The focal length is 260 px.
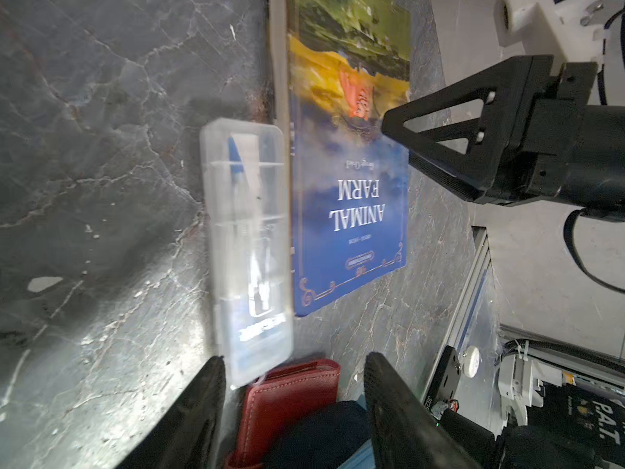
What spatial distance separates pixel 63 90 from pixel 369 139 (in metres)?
0.169

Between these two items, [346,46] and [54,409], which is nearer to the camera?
[54,409]

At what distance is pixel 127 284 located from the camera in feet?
0.356

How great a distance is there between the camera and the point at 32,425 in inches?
3.59

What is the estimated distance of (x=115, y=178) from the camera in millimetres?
101

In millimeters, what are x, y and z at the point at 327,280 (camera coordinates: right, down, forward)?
(9, 27, 175)

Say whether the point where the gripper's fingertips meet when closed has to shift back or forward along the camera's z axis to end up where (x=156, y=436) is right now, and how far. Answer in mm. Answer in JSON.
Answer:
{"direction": "back", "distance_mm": 40}

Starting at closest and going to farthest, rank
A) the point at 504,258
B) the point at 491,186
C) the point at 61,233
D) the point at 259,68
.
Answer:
the point at 61,233 → the point at 259,68 → the point at 491,186 → the point at 504,258

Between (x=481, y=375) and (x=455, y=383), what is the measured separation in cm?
20.4

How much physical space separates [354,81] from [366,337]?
7.90 inches

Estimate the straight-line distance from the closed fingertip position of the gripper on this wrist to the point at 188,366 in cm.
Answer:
6.9

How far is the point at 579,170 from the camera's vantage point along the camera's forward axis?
15.0 centimetres

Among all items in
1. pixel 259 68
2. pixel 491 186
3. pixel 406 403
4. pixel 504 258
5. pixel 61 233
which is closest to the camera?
pixel 406 403

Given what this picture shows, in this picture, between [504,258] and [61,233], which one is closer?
[61,233]

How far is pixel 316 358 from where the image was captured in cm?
20.2

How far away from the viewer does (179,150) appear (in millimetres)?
118

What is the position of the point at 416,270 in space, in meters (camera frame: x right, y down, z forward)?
(0.120, 0.038, 0.316)

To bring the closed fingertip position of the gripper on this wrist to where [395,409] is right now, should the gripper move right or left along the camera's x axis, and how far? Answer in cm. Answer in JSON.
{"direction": "right", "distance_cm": 2.8}

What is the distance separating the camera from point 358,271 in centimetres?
20.0

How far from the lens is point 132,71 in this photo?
0.102m

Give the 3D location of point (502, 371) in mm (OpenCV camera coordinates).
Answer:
(431, 291, 643)

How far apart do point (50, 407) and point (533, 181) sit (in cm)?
23.5

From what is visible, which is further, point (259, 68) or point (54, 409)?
point (259, 68)

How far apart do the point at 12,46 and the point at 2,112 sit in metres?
0.021

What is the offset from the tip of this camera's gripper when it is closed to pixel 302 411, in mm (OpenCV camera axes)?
(0, 61, 81)

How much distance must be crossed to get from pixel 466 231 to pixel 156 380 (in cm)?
44.5

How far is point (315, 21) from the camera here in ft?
0.498
